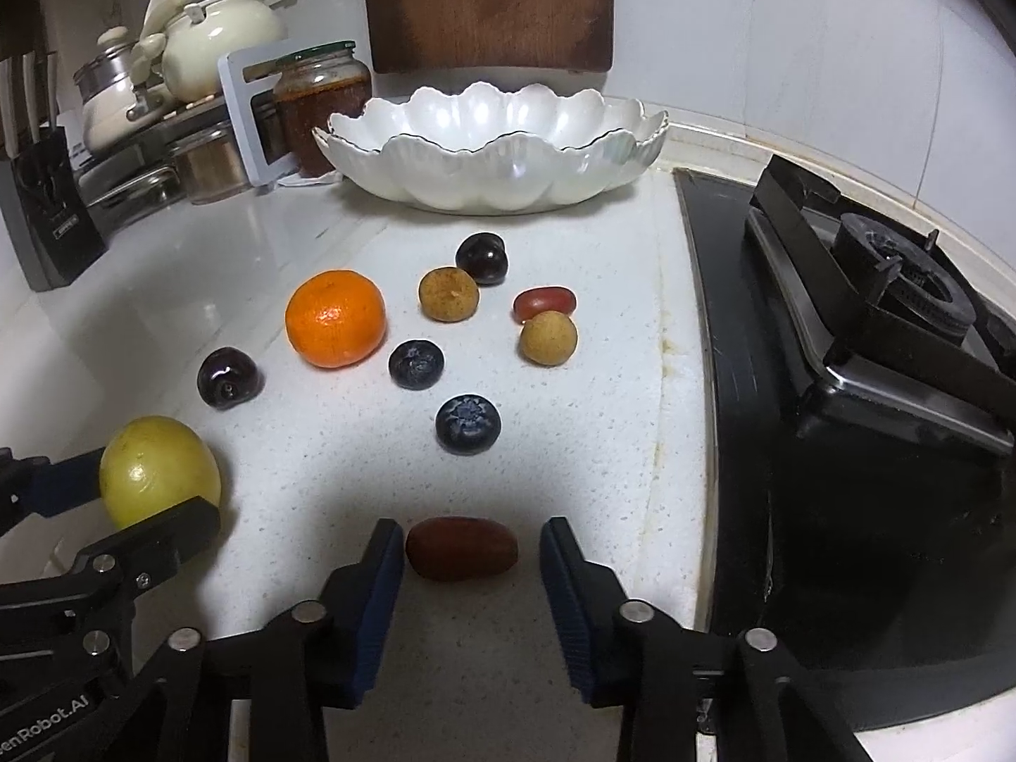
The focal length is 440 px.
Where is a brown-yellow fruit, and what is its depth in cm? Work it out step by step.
Location: (448, 291)
Opposite edges: (419, 294), (479, 294)
Apparent span = 479 - 419 = 60 px
Physical span ≈ 2.7 cm
Distance = focal length × physical span / apparent span = 440 × 2.7 / 60 = 19.8 cm
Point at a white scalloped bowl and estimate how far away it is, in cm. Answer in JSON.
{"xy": [483, 148], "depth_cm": 20.2}
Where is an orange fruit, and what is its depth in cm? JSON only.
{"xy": [334, 317], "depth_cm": 16.7}
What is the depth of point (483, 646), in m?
0.11
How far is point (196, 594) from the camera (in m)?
0.12
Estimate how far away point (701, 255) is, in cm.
23.2
